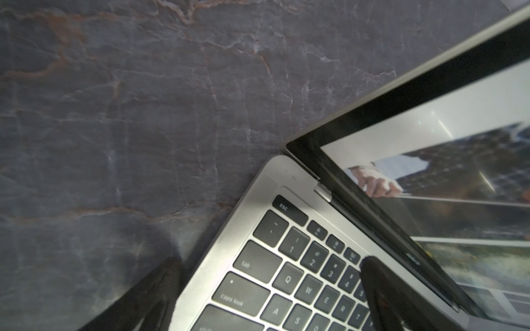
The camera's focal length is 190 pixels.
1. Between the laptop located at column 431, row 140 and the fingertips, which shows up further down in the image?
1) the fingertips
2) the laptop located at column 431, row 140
1
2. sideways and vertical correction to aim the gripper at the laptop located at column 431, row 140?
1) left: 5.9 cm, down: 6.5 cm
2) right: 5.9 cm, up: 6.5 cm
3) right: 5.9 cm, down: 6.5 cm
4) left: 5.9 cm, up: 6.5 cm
2
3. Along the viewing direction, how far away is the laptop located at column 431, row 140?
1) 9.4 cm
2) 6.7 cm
2
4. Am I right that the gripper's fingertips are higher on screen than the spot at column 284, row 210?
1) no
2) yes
1
